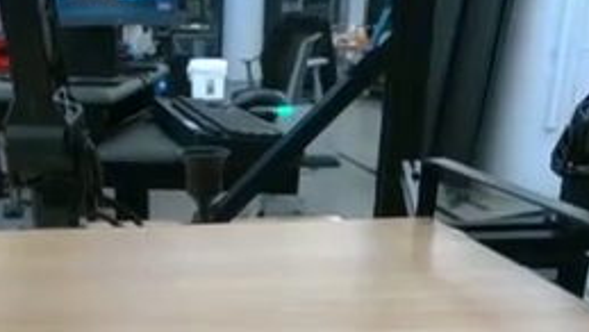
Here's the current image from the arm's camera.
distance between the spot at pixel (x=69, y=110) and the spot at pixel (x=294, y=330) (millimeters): 442
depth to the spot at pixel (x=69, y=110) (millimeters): 693
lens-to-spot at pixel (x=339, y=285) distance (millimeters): 390
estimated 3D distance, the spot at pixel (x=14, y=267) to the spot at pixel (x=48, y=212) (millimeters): 348
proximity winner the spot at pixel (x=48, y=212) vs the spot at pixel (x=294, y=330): spot at pixel (x=294, y=330)
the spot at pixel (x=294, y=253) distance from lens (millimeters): 436
